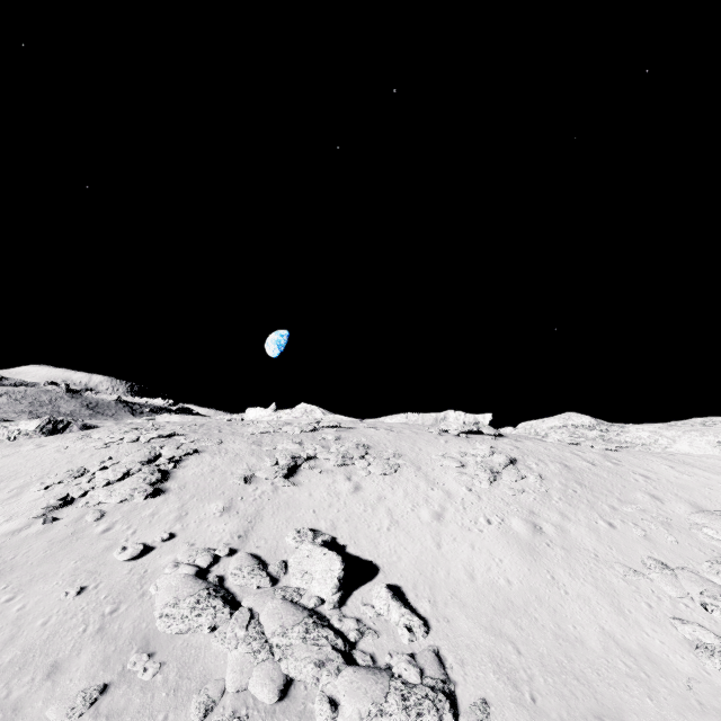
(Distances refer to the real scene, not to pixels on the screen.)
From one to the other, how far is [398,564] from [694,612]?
1051 centimetres

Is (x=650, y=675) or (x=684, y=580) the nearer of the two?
(x=650, y=675)

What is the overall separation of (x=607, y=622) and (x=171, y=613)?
14.4 metres

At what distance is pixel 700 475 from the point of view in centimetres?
2259

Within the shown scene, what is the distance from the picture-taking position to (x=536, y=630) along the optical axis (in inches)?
467

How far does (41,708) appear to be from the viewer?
8641 millimetres

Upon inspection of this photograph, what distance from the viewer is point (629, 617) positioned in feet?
41.2

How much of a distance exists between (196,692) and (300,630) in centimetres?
287

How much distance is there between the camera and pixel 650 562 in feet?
48.8

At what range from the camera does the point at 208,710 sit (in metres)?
8.75

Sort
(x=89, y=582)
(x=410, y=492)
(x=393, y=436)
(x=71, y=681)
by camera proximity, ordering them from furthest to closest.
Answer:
1. (x=393, y=436)
2. (x=410, y=492)
3. (x=89, y=582)
4. (x=71, y=681)

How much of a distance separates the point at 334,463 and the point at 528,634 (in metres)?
12.8

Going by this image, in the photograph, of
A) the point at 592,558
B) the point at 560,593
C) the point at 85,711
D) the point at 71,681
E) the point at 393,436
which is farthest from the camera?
the point at 393,436

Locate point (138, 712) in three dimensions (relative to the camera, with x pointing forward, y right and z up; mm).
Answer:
(8648, -5338, -8446)

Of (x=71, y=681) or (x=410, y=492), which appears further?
(x=410, y=492)

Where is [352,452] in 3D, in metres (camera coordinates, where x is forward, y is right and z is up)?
(23.50, -0.55, -5.99)

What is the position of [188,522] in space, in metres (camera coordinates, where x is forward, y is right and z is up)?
(16.02, -7.63, -7.18)

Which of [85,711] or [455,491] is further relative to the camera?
[455,491]

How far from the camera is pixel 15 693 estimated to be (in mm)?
8922

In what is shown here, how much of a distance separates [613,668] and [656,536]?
28.5 feet

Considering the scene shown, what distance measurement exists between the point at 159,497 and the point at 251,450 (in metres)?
7.25

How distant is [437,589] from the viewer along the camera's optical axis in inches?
526

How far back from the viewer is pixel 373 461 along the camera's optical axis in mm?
23281
